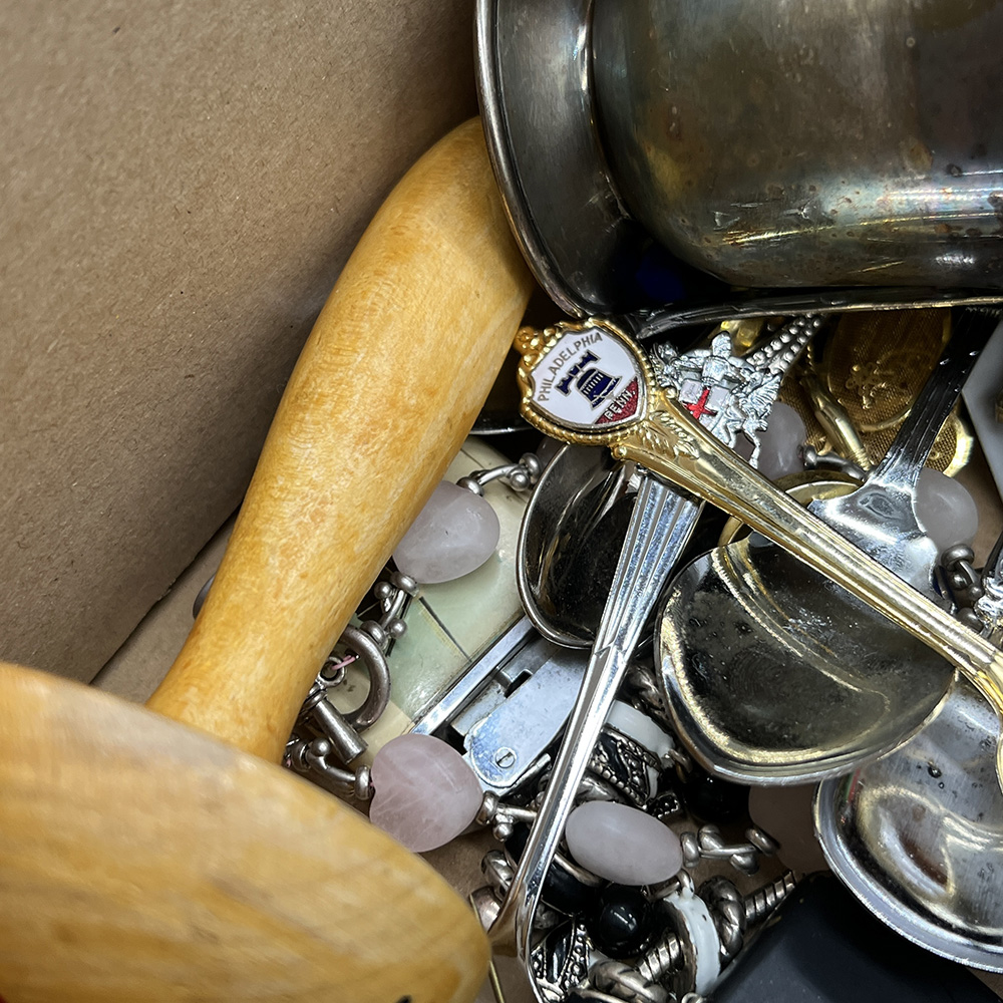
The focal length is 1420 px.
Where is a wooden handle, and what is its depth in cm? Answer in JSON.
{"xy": [353, 441], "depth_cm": 16.9}
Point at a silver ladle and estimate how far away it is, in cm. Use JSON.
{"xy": [651, 534], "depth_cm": 18.3}
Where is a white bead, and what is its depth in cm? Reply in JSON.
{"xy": [422, 791], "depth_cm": 17.5}
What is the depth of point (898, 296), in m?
0.179
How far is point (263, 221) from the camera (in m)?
0.175
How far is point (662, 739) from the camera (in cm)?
19.3
